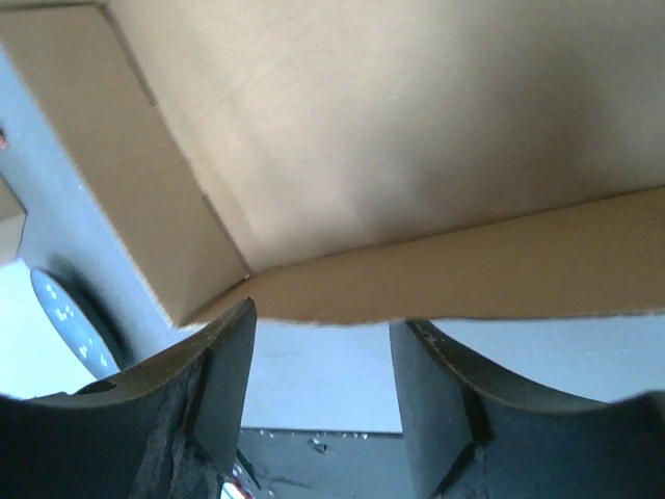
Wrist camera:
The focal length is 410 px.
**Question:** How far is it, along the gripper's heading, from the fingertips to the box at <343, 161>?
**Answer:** 7 cm in the pointing direction.

